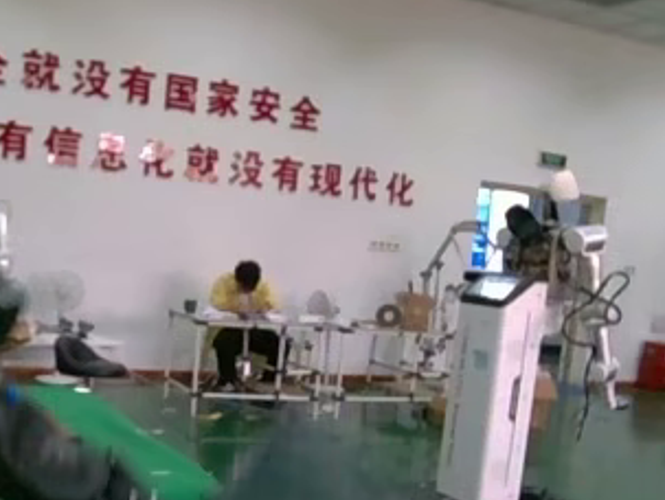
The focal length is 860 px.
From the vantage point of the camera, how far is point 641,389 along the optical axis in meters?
7.98

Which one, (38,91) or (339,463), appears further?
(38,91)

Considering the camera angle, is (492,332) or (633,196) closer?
(492,332)

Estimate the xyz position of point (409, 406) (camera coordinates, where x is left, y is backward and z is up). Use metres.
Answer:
(-0.541, -6.250, -1.135)

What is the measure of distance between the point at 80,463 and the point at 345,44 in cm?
669.9

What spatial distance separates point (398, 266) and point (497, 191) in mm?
1077

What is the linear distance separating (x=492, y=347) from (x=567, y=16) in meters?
4.96

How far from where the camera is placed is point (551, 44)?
7769mm

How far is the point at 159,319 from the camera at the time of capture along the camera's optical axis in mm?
6279

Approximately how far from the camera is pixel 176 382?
6144mm

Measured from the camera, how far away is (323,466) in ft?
1.52

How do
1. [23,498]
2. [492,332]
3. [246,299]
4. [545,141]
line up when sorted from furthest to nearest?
[545,141] > [246,299] > [492,332] > [23,498]

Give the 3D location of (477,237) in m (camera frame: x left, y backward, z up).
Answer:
(-1.138, -7.219, 0.077)

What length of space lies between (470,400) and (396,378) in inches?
118.44

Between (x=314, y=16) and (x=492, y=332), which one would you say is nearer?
(x=492, y=332)

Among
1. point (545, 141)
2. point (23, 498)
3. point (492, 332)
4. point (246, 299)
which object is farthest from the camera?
point (545, 141)

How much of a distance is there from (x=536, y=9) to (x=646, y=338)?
3044mm

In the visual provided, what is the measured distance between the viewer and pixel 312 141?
6789 mm

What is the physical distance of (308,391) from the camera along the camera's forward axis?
614.4cm

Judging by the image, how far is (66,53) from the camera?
5953mm

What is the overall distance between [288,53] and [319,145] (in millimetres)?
725

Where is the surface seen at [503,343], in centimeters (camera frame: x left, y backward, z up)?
(-64.5, -340.8, -36.5)

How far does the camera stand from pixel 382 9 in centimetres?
705.9
